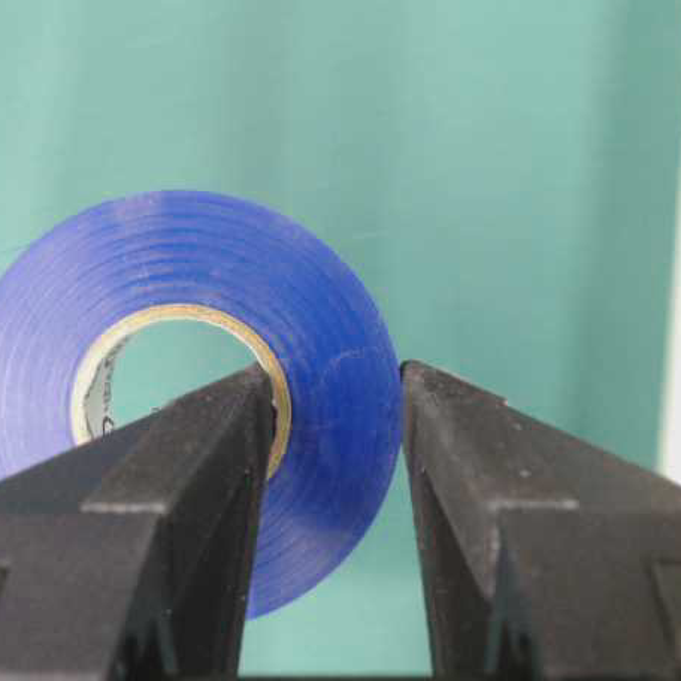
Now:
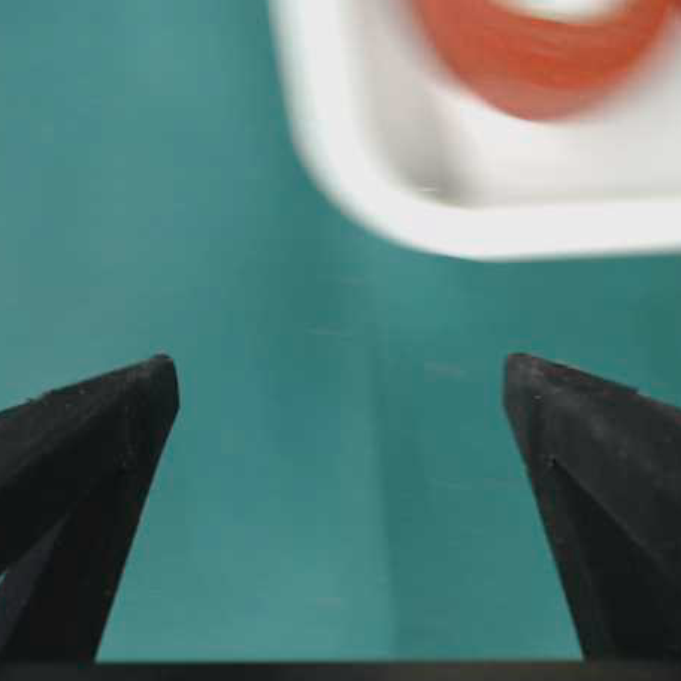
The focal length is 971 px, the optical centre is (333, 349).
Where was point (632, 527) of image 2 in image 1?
on the gripper
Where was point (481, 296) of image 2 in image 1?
out of view
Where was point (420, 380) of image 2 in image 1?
out of view
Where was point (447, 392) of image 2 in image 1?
out of view
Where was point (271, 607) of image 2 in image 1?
out of view
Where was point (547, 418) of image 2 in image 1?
on the gripper
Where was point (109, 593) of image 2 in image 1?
on the gripper
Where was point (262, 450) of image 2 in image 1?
out of view
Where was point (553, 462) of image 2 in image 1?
on the gripper
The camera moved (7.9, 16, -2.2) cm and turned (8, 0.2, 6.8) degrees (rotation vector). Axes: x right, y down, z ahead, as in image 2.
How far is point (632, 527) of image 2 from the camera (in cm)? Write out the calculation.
In image 1: it moves with the camera, so can't triangulate
Estimated depth ~ 10.3 cm
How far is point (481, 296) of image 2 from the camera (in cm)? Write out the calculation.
In image 1: out of view, so can't triangulate
Estimated depth ~ 25.0 cm
